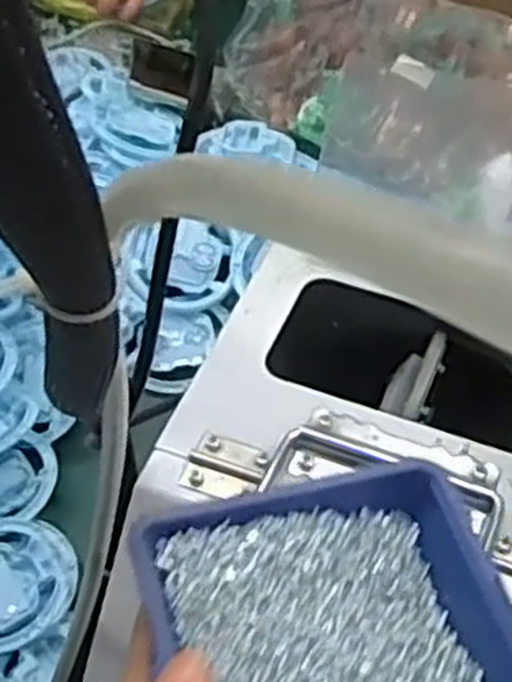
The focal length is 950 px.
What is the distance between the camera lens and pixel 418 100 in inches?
36.84

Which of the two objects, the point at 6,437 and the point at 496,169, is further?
the point at 6,437

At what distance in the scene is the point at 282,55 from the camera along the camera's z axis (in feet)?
3.194

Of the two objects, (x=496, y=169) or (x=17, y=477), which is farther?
(x=17, y=477)

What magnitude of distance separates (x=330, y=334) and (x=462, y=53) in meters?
0.559

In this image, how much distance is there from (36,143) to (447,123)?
33.28 inches

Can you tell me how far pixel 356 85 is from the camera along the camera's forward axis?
932 mm

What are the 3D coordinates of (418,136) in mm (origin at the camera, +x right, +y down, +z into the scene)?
(153, -191, 913)

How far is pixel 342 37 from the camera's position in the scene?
3.169ft

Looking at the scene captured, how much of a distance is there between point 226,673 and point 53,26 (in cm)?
102.3

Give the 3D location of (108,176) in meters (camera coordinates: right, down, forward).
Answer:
(-0.138, -0.153, 0.900)

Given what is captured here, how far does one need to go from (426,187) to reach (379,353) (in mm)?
382

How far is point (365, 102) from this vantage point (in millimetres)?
924

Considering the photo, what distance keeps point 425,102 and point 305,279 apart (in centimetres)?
49.1

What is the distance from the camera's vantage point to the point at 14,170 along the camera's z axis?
13.0cm

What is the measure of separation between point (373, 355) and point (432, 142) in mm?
432

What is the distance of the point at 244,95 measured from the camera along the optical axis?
987 millimetres

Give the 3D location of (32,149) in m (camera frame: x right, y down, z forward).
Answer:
(-0.030, -0.025, 0.129)

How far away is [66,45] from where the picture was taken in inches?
43.88

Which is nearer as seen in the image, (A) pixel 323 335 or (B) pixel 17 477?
(A) pixel 323 335

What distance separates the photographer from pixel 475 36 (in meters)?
1.014
